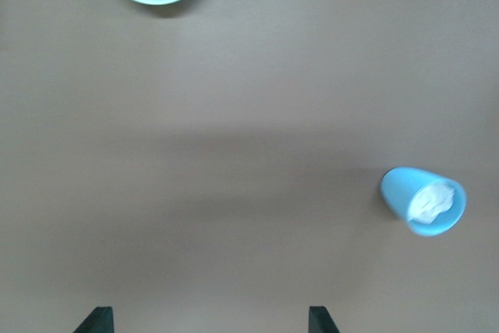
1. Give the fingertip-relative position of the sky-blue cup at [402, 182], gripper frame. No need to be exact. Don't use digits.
Twenty-five centimetres to the right, four centimetres up, thirty-one centimetres forward
